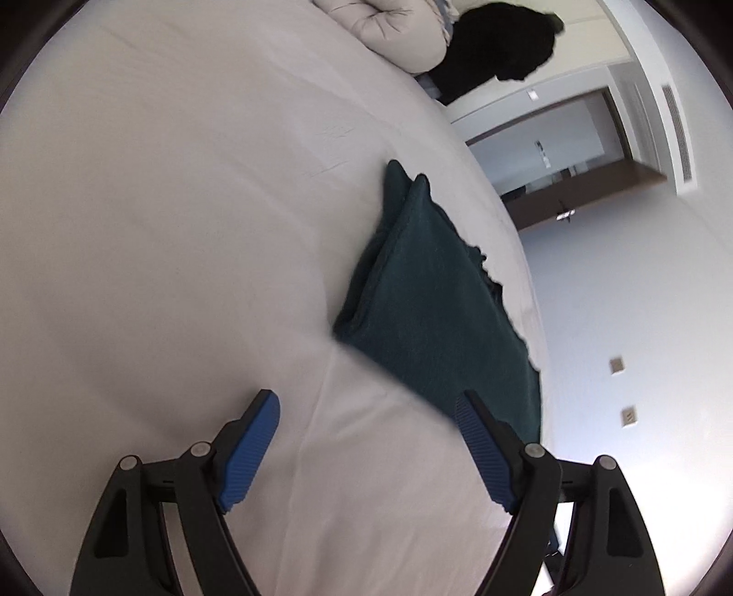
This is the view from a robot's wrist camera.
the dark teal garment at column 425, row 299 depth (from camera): 21 cm.
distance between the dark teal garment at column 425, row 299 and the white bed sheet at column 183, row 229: 17 cm.
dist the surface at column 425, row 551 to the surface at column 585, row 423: 136 cm.
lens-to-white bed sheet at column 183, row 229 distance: 10 cm.
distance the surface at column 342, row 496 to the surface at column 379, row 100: 47 cm.
